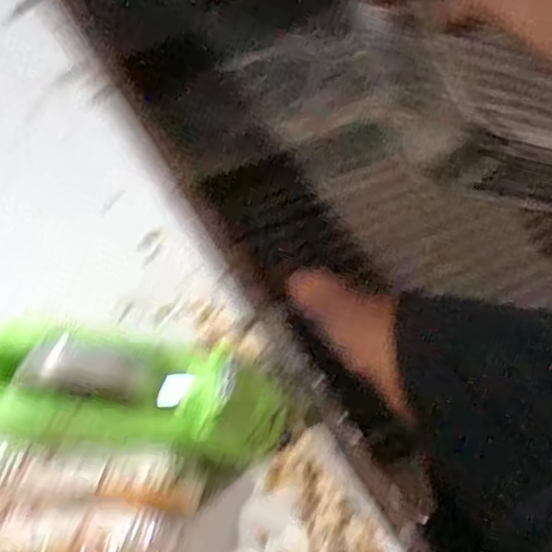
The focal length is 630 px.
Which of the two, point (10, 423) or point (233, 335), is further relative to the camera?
point (233, 335)

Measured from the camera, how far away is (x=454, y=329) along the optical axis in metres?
0.561

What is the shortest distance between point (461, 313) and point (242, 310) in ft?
0.648

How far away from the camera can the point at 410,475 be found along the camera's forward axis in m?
0.476

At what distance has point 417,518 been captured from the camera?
455mm

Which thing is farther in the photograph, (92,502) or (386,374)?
(386,374)

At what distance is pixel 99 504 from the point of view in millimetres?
420

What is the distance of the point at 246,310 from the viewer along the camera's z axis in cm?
54.0

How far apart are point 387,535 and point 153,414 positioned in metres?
0.191

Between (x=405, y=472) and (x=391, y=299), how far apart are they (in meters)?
0.164

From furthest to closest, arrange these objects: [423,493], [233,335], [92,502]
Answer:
[233,335]
[423,493]
[92,502]

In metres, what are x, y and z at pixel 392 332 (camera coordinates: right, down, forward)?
(0.106, 0.051, 0.565)

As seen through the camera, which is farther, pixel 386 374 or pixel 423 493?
pixel 386 374

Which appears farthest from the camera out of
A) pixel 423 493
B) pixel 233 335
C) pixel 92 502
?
pixel 233 335

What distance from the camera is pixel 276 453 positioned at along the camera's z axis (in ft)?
1.591

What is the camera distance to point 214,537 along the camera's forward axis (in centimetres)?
46.3

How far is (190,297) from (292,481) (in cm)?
18.1

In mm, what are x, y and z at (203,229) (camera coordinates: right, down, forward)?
(-65, -42, 573)

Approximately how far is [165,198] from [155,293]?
87mm

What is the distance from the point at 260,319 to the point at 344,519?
0.174 meters

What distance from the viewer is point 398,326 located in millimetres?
568

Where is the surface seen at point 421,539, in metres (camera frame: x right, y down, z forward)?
(0.105, 0.191, 0.448)

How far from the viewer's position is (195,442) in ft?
1.418
